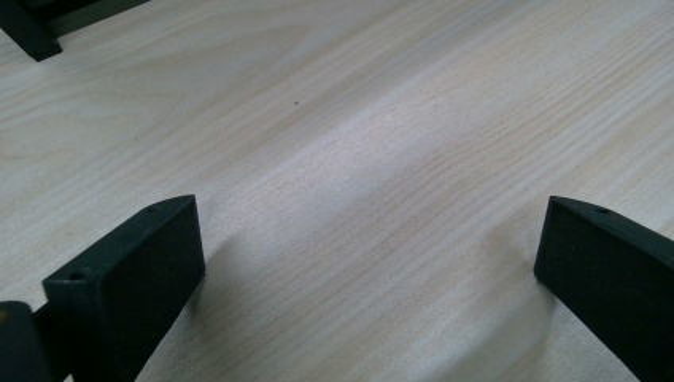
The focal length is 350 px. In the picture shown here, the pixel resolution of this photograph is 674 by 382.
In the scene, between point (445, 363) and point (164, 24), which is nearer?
point (445, 363)

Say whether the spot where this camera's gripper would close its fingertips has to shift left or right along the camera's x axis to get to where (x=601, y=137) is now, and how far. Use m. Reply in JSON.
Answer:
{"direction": "right", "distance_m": 0.094}

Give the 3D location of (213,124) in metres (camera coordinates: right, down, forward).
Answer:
(-0.050, -0.027, 0.140)

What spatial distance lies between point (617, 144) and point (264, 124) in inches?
5.45

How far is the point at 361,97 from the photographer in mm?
144

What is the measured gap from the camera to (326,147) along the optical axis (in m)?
0.133

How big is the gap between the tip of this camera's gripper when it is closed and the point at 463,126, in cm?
5.8

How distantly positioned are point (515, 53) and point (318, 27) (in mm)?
92

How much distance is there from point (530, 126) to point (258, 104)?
111mm

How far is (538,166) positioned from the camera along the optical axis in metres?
0.129

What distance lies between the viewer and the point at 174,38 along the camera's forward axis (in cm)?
16.5

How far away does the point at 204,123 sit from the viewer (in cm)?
14.1

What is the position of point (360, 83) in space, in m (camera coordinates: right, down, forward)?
(0.010, -0.046, 0.148)

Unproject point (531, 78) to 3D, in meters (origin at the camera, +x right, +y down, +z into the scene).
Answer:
(0.085, -0.049, 0.149)

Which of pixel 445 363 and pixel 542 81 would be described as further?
pixel 542 81

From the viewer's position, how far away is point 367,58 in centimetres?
15.4

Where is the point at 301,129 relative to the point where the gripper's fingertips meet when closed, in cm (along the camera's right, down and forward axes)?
(-2.4, -3.2, 2.4)

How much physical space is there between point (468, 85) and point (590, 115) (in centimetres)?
5.0

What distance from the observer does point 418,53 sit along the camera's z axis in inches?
6.11

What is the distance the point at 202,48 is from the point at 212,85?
25 mm

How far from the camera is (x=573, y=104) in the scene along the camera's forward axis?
0.142m

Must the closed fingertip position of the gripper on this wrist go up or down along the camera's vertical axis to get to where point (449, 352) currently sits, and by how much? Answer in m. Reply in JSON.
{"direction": "down", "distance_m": 0.040}

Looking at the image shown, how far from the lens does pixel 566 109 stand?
0.463 feet
